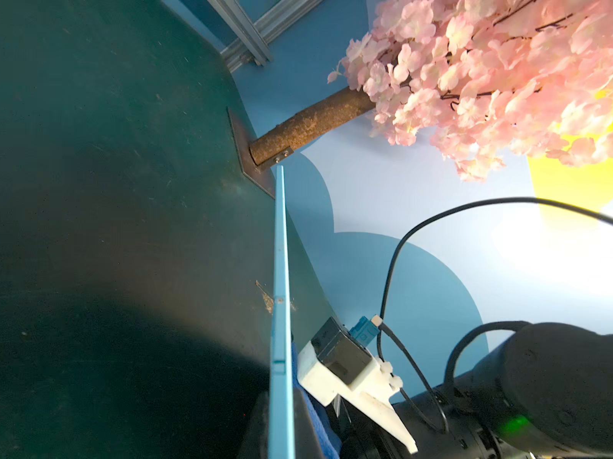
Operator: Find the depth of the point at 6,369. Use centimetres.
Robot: 10.0 centimetres.
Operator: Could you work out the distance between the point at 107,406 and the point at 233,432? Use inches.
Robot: 4.8 inches.
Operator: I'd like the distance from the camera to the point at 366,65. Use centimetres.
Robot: 43.5 centimetres.
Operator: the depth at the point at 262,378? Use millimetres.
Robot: 284 millimetres.
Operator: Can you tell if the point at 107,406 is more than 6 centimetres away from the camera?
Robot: Yes.
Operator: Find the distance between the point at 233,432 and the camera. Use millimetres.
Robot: 215 millimetres.
